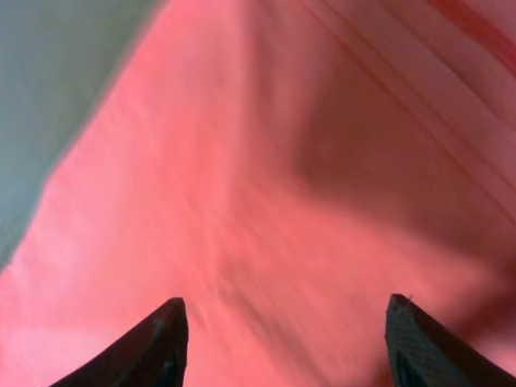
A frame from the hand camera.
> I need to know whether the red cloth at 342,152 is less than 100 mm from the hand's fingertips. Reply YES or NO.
YES
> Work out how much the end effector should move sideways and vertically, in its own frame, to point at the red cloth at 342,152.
right: 23 mm and up: 28 mm
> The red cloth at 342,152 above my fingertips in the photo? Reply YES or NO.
YES
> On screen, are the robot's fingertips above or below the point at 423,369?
above
